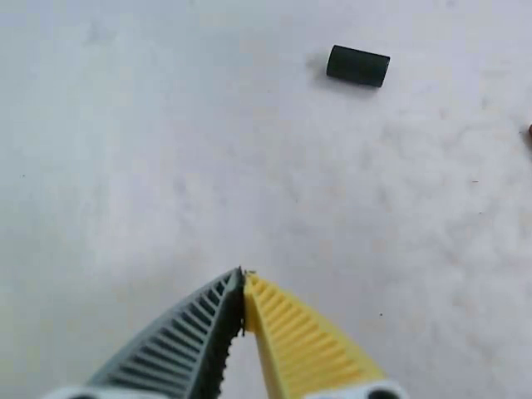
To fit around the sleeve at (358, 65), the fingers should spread 0.7 in.
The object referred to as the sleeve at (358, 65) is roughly 1.3 in long.
